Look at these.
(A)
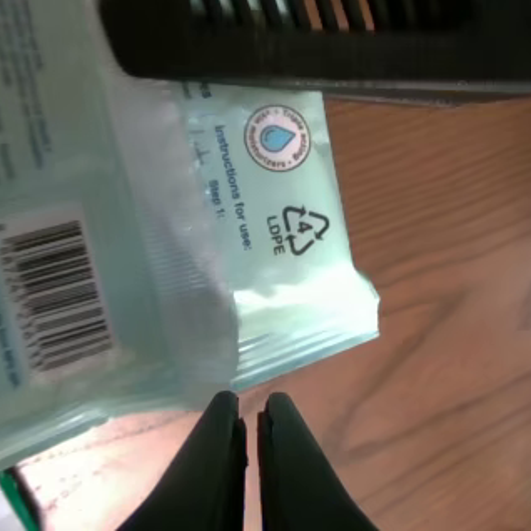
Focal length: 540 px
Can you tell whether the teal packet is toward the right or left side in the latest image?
left

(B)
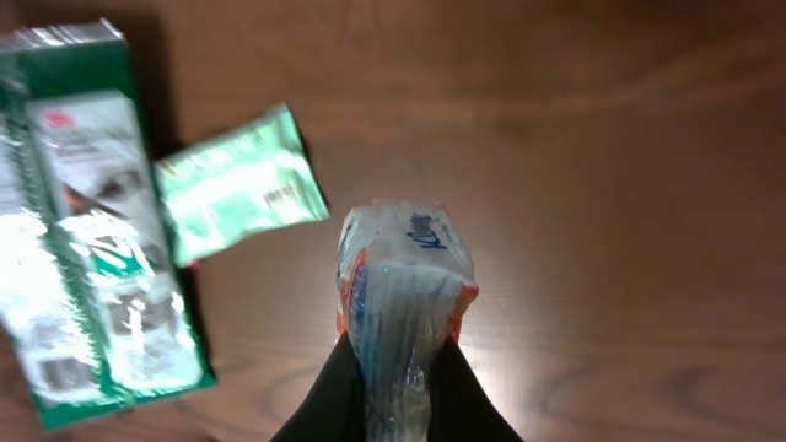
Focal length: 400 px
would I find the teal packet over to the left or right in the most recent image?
left

